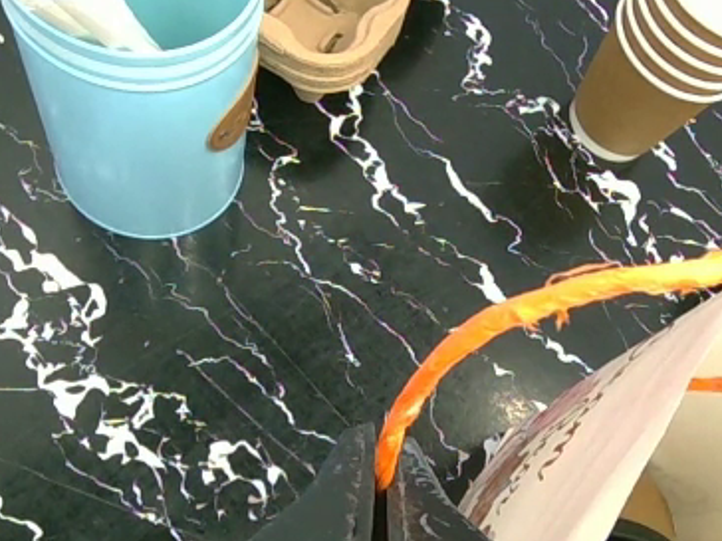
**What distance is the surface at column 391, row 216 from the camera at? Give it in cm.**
48.4 cm.

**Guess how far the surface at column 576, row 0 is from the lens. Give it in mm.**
590 mm.

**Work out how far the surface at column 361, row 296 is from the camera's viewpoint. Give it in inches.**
18.1 in.

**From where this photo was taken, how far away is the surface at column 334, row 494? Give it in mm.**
107 mm.

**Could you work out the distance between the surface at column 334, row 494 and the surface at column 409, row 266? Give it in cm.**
36.8 cm.

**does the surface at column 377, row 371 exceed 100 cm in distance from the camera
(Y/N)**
N.

